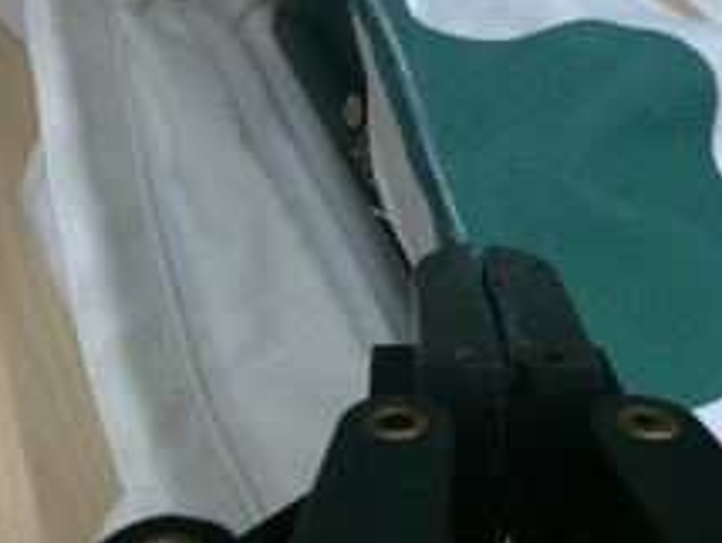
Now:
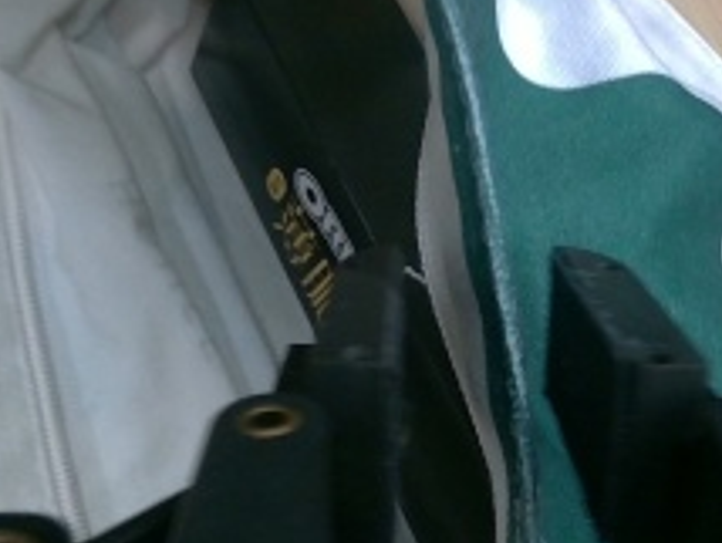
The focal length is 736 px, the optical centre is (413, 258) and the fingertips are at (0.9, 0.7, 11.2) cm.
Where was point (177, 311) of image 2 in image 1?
[277, 211]
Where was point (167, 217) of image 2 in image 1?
[263, 137]
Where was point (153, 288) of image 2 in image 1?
[256, 190]
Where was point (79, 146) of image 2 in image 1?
[191, 71]
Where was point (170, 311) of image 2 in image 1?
[271, 210]
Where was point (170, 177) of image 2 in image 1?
[263, 106]
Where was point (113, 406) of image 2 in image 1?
[223, 292]
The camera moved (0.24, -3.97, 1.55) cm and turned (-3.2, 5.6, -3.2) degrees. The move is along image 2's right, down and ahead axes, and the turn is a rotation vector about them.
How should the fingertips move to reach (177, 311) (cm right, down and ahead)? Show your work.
Match in image 1: (277, 211)
Lens distortion: small
Corrected for the turn = (277, 211) rotated by (3.2, -5.6, 3.2) degrees = (204, 158)
Shift in y = 158 − 311 = -153 px
Pixels from centre = 158 − 258 = -100 px
Depth = (focal length × move down − pixels from centre × move ahead) ÷ shift = (736 × (-3.97) − (-100) × 1.55) ÷ (-153) = (-2921.92 − (-155)) ÷ (-153) = -2766.92 ÷ (-153) = 18.1 cm
Right of the camera = (x − centre x) × depth ÷ focal length = (177 − 413) × 18.1 ÷ 736 = -5.8 cm
Down from the camera = (y − centre y) × depth ÷ focal length = (311 − 258) × 18.1 ÷ 736 = 1.3 cm
From the fingertips = (right, down, depth) − fingertips = (-5.8, 1.3, 18.1) − (0.9, 0.7, 11.2) = (-6.7, 0.6, 6.9) cm
Between the fingers? no
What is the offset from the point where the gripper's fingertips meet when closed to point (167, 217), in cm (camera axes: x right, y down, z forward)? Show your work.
Match in image 1: (263, 137)
Lens distortion: small
Corrected for the turn = (263, 137) rotated by (3.2, -5.6, 3.2) degrees = (193, 80)
Shift in y = 80 − 217 = -137 px
Pixels from centre = 80 − 258 = -178 px
Depth = (focal length × move down − pixels from centre × move ahead) ÷ shift = (736 × (-3.97) − (-178) × 1.55) ÷ (-137) = (-2921.92 − (-275.9)) ÷ (-137) = -2646.02 ÷ (-137) = 19.3 cm
Right of the camera = (x − centre x) × depth ÷ focal length = (167 − 413) × 19.3 ÷ 736 = -6.5 cm
Down from the camera = (y − centre y) × depth ÷ focal length = (217 − 258) × 19.3 ÷ 736 = -1.1 cm
From the fingertips = (right, down, depth) − fingertips = (-6.5, -1.1, 19.3) − (0.9, 0.7, 11.2) = (-7.4, -1.8, 8.1) cm
Between the fingers? no
